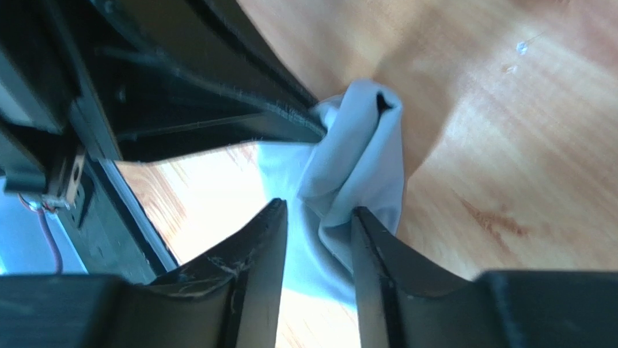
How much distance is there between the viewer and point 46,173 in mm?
111

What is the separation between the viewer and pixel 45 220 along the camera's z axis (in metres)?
0.444

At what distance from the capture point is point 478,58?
0.403ft

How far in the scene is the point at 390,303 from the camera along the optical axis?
61 millimetres

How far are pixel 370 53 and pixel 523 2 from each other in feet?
0.182

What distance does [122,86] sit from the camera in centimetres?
10.5

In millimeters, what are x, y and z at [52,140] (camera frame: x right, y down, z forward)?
(-77, -10, 112)

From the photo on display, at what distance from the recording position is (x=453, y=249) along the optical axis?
0.144 meters

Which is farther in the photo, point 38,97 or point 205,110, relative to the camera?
point 205,110

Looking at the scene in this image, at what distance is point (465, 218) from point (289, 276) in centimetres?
7.9

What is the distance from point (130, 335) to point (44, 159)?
0.096 meters

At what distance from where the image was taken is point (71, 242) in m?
0.408

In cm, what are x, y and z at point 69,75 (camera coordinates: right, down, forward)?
(-5.4, -2.2, 8.5)

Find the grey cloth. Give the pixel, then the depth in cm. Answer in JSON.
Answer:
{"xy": [353, 162], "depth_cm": 14.0}

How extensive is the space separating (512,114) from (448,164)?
28mm

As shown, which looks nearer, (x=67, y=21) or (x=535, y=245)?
(x=67, y=21)

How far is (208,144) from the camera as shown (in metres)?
0.147

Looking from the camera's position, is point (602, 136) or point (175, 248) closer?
point (602, 136)
